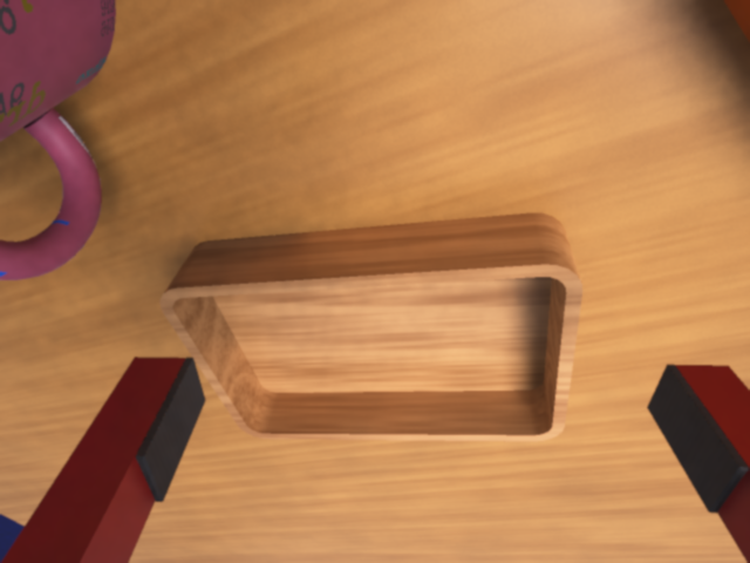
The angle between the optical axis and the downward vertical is 42°.
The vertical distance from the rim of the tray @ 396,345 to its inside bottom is 2.3cm.
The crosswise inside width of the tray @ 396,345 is 8.7cm.
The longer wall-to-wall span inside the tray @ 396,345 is 13.4cm.
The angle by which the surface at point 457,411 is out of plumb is 0°.
